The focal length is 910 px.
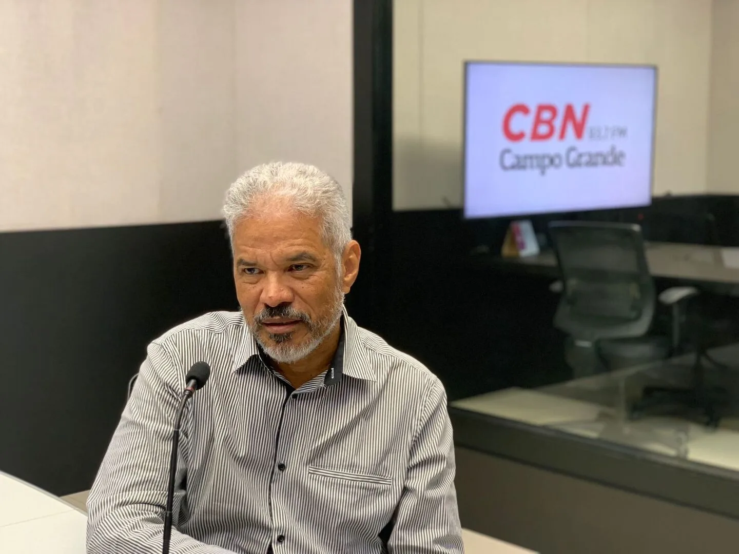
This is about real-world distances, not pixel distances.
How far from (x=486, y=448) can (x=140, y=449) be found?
2.04 metres

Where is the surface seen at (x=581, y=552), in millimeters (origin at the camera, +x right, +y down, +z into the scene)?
(731, 951, 3125)

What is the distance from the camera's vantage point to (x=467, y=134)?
3408mm

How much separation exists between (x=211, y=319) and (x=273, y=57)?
2.24 meters

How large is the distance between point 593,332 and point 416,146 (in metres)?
0.99

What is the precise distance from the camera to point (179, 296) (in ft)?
11.7

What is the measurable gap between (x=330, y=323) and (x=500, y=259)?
204 cm

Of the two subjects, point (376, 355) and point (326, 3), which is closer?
point (376, 355)

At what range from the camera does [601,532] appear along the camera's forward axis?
304cm

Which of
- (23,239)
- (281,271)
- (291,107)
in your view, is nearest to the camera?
(281,271)

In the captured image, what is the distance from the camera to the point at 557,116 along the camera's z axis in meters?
3.24

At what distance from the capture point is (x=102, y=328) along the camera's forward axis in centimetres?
336

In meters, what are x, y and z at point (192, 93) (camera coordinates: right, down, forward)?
(-0.73, -0.75, 3.72)

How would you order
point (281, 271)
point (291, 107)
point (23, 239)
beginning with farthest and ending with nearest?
point (291, 107) > point (23, 239) > point (281, 271)

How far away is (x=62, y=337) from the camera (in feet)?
10.7

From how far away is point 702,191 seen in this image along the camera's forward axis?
2.77 meters

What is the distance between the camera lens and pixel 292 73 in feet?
12.3

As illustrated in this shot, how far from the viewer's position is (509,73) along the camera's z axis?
3.30 meters

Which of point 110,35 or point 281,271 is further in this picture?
point 110,35

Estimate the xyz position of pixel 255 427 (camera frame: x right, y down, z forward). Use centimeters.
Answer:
(-21, 27, 165)

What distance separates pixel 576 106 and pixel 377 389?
183cm

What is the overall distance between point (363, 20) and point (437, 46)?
11.9 inches
